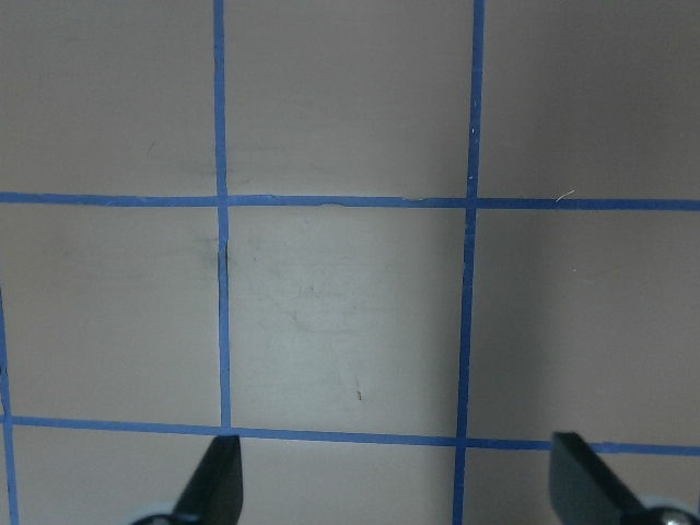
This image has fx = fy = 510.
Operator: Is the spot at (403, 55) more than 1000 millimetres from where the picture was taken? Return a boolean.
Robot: False
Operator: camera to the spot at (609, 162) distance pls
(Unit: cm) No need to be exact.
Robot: Estimated at 47 centimetres.
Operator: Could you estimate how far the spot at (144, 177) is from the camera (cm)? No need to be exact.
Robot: About 50 centimetres from the camera.
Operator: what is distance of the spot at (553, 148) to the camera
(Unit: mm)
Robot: Estimated at 469 millimetres.
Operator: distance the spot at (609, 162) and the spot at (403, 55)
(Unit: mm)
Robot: Around 215 millimetres, point to point.
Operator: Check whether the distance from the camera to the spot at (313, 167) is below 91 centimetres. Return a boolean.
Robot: True
